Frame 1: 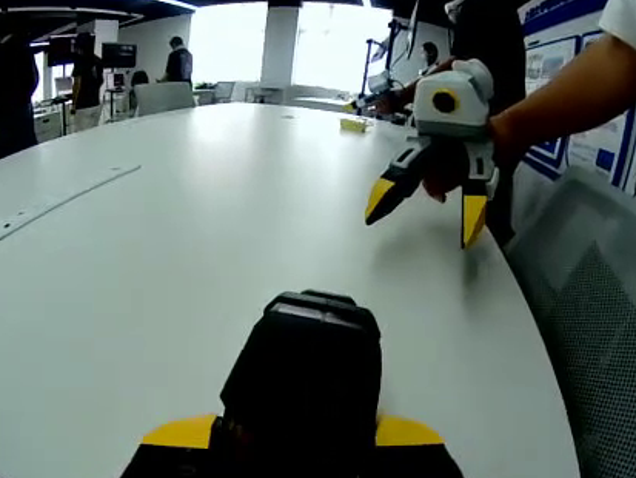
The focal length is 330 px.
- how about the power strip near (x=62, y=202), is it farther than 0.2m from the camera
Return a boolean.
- true
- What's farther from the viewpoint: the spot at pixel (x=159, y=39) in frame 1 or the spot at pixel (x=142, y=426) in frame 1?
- As for the spot at pixel (x=159, y=39) in frame 1 and the spot at pixel (x=142, y=426) in frame 1, the farther away is the spot at pixel (x=159, y=39) in frame 1.
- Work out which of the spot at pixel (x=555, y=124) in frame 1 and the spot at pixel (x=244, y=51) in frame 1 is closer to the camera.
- Checking the spot at pixel (x=555, y=124) in frame 1 against the spot at pixel (x=244, y=51) in frame 1, the one with less depth is the spot at pixel (x=555, y=124) in frame 1.
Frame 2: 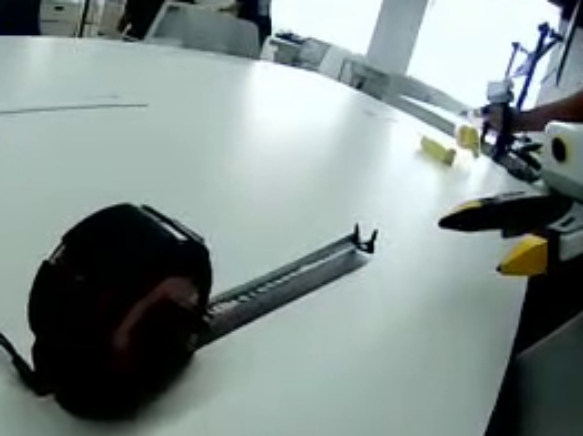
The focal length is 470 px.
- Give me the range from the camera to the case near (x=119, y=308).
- From the lens, the case near (x=119, y=308) is about 0.17m away.
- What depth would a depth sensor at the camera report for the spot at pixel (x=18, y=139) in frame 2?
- The z-distance from the camera to the spot at pixel (x=18, y=139) in frame 2 is 0.42m.
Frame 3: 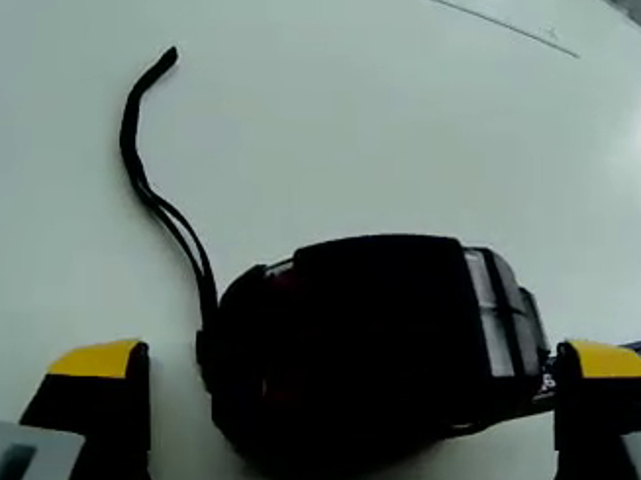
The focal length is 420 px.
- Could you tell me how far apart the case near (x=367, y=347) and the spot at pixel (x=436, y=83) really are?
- The real-world distance between the case near (x=367, y=347) and the spot at pixel (x=436, y=83) is approximately 0.25m.
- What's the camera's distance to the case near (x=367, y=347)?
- The distance from the camera to the case near (x=367, y=347) comes out to 0.08m.
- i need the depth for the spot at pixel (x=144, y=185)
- From where the picture was taken, the spot at pixel (x=144, y=185) is about 0.16m away.
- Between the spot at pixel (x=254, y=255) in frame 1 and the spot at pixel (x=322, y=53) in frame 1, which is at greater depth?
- Comparing how far the spot at pixel (x=254, y=255) in frame 1 and the spot at pixel (x=322, y=53) in frame 1 are from the camera, the farther is the spot at pixel (x=322, y=53) in frame 1.
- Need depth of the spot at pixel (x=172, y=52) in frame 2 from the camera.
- Measured from the camera, the spot at pixel (x=172, y=52) in frame 2 is 1.29m away.
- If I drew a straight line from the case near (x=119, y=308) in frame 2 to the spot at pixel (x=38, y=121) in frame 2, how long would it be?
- Taking depth into account, the case near (x=119, y=308) in frame 2 and the spot at pixel (x=38, y=121) in frame 2 are 0.41m apart.
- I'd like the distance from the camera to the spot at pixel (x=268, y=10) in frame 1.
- The spot at pixel (x=268, y=10) in frame 1 is at a depth of 4.91m.
